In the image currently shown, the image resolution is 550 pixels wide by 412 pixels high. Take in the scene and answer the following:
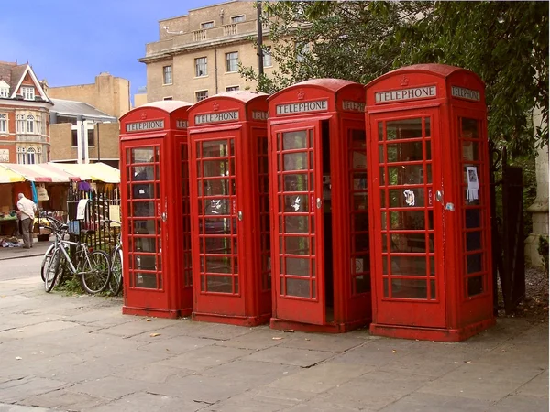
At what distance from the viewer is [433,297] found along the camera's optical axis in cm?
685

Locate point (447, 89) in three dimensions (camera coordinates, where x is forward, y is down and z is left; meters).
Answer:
(6.66, -1.14, -1.69)

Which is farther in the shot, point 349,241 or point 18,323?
point 18,323

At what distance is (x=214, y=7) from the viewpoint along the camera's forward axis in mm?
61156

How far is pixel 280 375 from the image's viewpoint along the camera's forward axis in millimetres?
5977

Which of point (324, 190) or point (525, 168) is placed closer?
point (324, 190)

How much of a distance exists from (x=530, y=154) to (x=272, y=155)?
4072 millimetres

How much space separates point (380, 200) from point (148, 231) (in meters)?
3.45

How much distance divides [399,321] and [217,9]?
5702cm

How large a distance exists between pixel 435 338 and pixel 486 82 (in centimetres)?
413

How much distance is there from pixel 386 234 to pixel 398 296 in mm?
645

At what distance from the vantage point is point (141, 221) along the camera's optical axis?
9.14m

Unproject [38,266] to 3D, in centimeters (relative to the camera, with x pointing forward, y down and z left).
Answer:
(1792, 160, 622)

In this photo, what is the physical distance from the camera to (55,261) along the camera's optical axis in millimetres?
11891

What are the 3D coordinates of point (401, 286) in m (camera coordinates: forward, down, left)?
(7.02, 0.83, -1.31)

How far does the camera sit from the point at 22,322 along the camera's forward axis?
9328 millimetres

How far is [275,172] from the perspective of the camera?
7633 mm

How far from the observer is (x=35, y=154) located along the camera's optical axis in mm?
63344

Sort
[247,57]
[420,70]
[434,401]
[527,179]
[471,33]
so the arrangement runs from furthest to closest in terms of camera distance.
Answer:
[247,57] → [527,179] → [471,33] → [420,70] → [434,401]

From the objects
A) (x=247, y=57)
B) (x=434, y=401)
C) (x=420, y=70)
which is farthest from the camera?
(x=247, y=57)

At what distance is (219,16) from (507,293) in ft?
184

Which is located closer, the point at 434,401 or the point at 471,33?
the point at 434,401

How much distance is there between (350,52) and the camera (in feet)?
51.8
